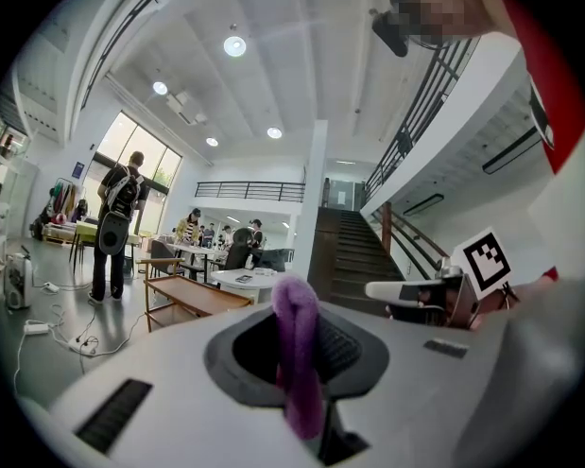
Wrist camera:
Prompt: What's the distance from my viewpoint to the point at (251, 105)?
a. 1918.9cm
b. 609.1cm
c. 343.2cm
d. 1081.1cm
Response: c

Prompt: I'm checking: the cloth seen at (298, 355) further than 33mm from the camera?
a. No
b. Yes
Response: b

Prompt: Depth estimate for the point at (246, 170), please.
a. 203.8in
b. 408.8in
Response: a

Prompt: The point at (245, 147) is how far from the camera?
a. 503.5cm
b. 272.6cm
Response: a

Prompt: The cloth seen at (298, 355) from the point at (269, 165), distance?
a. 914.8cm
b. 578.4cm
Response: b

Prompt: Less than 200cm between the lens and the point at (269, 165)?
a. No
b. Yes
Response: a

